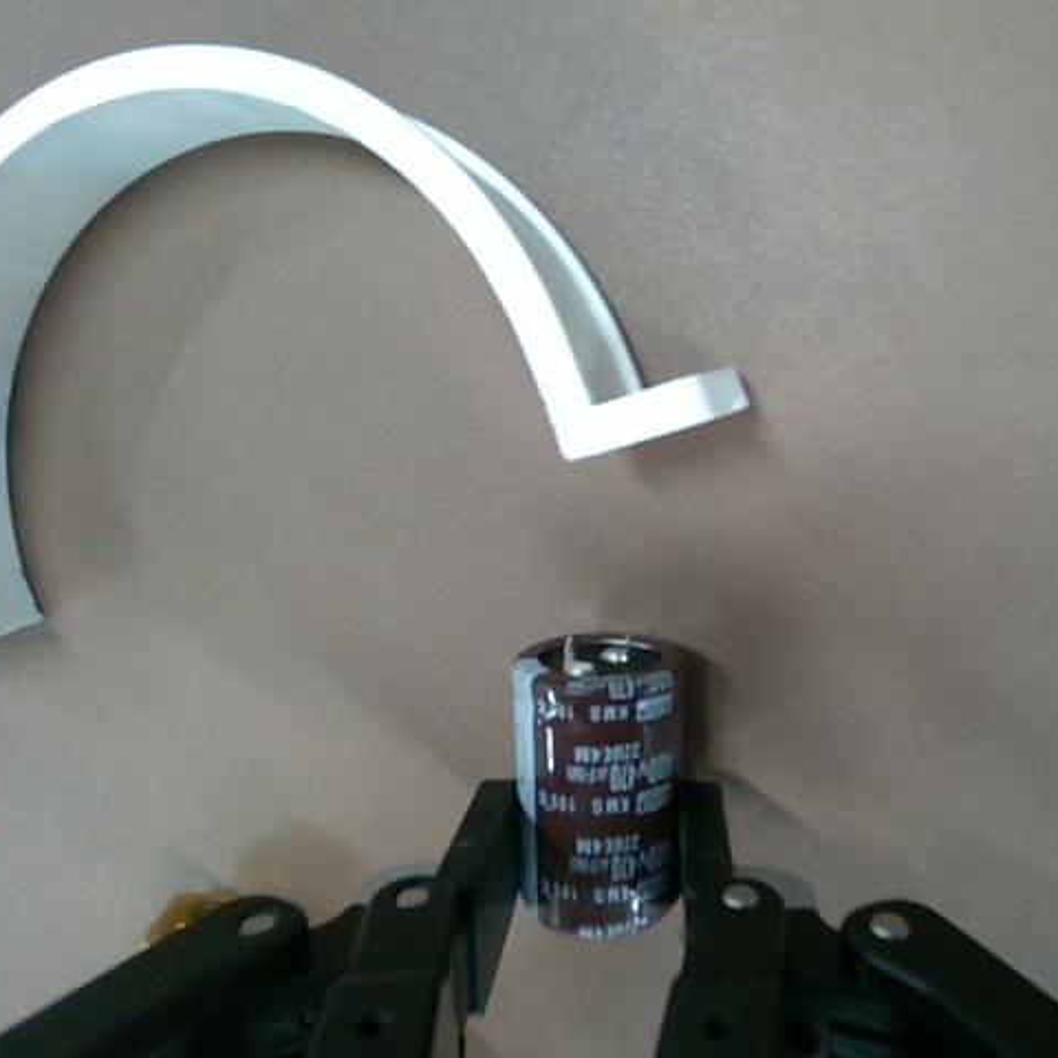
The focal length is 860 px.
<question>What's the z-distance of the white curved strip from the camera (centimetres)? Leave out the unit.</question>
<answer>15</answer>
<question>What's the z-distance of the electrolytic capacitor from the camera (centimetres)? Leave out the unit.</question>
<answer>14</answer>
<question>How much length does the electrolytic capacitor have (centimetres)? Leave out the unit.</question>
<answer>5</answer>
